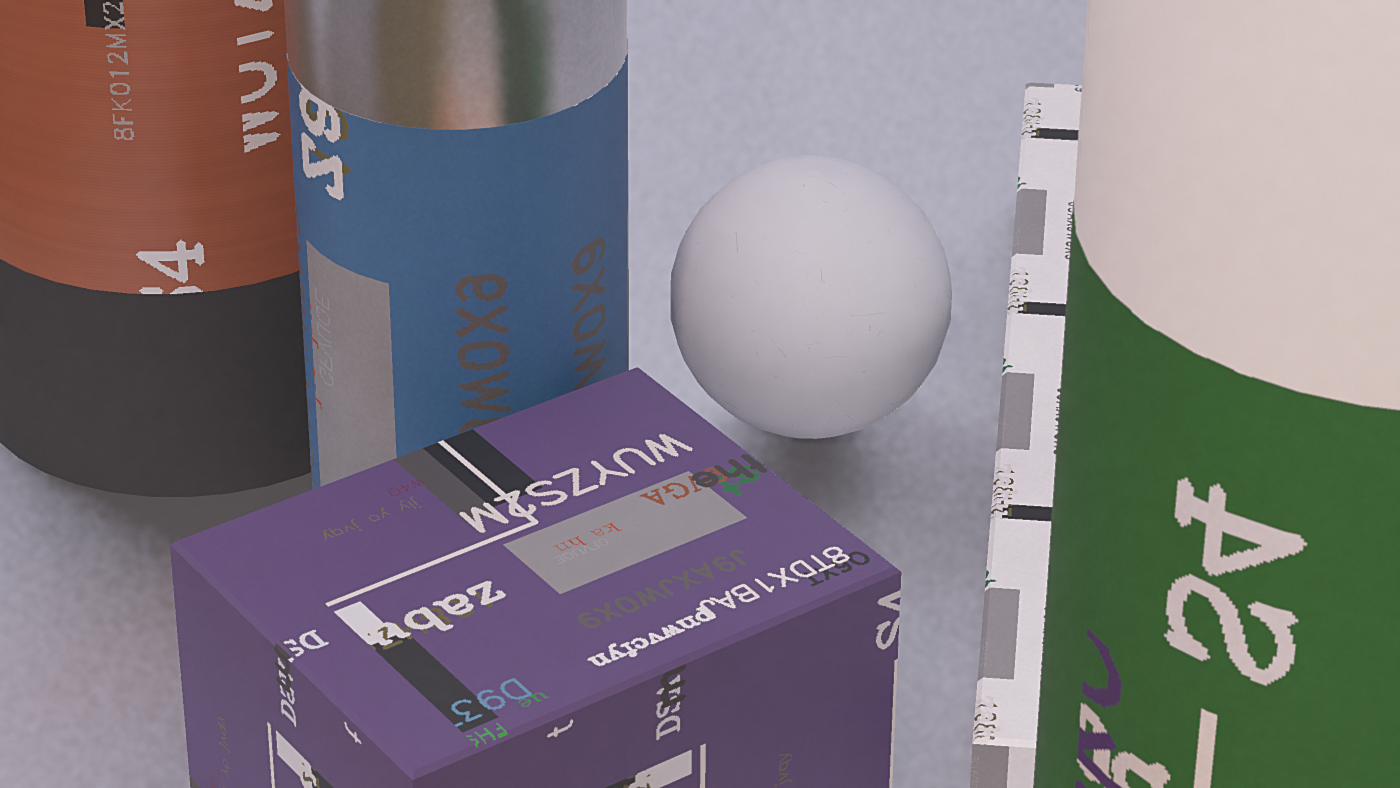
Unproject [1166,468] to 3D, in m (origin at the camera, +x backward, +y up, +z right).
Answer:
(-0.418, -0.008, 0.050)

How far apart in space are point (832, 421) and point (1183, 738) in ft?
0.713

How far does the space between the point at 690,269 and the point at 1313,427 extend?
25.1cm

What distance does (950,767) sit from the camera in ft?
1.929

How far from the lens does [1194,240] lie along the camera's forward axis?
0.401 metres

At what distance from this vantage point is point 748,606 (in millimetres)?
543

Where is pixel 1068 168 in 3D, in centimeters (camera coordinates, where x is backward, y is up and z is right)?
(-69.3, 4.0, 6.6)

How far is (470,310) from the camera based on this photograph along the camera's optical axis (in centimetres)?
57.8

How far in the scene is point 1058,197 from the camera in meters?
0.684

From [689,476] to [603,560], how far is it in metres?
0.025

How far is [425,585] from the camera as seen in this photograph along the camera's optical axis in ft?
1.793

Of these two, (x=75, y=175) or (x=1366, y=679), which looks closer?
(x=1366, y=679)

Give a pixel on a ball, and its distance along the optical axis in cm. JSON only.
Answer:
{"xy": [810, 297], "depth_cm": 63.2}

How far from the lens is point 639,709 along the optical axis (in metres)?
0.532

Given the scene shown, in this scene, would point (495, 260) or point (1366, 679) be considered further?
point (495, 260)

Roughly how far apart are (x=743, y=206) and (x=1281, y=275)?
0.252 metres

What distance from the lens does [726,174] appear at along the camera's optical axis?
0.739 m
